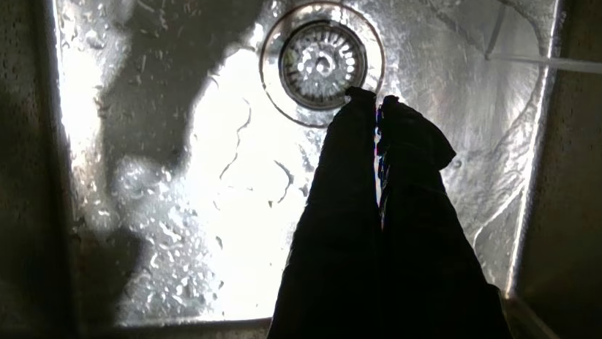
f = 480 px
Input: Does the photo show a drain? Write 1 for yes and 0 for no.
Output: 1
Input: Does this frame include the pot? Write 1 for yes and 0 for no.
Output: 0
Input: The spot at pixel 241,102 — depth? Tell me briefly.
Output: About 431 millimeters from the camera.
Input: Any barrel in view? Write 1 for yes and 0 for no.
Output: 0
